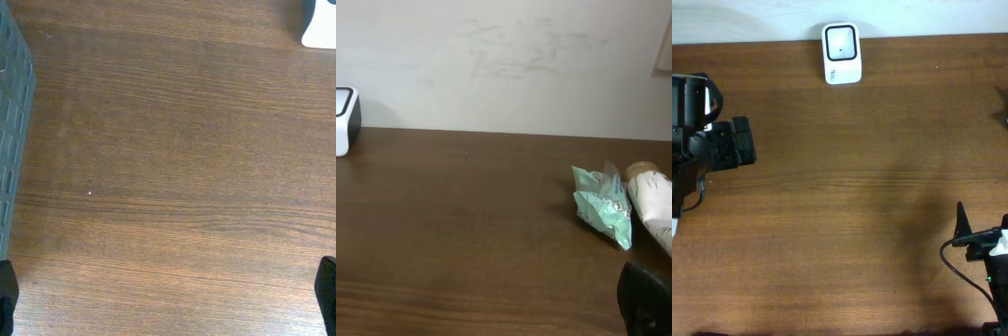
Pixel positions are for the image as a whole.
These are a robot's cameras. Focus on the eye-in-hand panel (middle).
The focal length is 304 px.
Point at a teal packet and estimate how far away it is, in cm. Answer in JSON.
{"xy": [602, 203], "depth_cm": 34.8}
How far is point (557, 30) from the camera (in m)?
0.532
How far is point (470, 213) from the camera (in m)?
0.396
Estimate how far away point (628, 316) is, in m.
0.089
